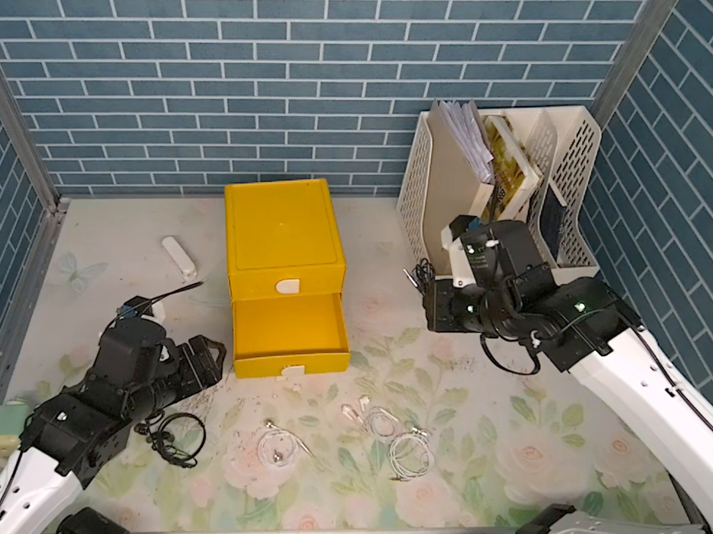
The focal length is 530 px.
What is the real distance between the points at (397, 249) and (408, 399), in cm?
34.8
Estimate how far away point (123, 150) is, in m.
1.178
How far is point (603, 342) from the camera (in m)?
0.465
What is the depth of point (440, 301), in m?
0.648
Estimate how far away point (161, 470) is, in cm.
85.0
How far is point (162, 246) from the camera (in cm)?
110.7
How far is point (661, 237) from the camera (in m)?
0.925
